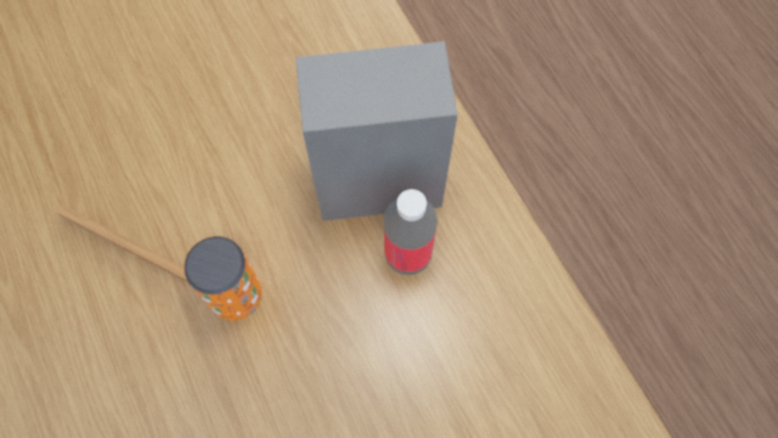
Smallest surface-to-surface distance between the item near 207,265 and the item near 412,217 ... 0.16 m
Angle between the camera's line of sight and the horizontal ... 68°
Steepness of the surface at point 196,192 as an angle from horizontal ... 0°
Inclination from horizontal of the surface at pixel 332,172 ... 90°
